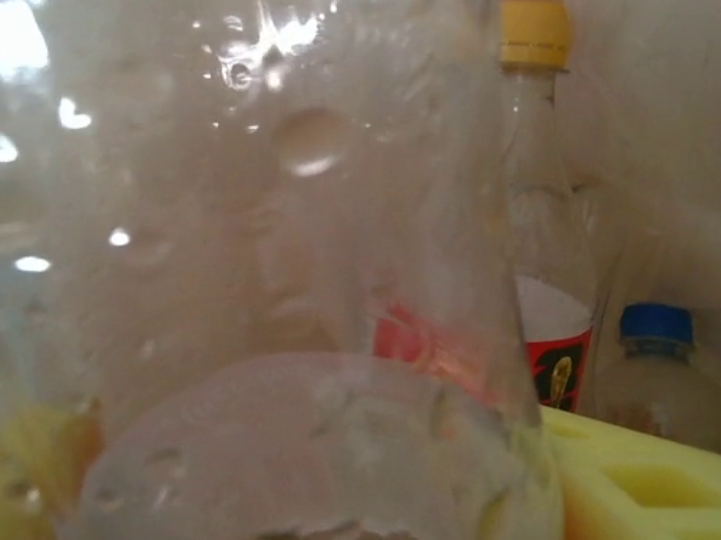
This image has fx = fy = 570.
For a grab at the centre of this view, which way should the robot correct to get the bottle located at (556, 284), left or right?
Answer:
right
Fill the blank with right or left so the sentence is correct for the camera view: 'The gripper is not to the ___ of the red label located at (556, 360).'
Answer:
right
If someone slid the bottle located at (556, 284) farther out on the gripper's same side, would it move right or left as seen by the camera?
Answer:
right
